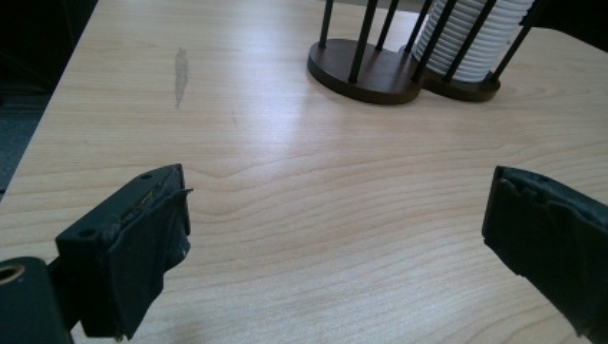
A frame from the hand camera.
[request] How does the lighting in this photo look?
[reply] It is fairly dim and soft, with a pale reflection on the tabletop.
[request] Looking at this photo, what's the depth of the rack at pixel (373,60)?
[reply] 29.4 centimeters
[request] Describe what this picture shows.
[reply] Two dark gripper fingers frame a light wood-grain table, with a dark post-sided holder containing a white ridged stack near the top right.
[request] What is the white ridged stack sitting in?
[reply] It is sitting in a dark holder with upright posts.
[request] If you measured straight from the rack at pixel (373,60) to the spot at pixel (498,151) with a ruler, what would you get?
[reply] 13.4 centimeters
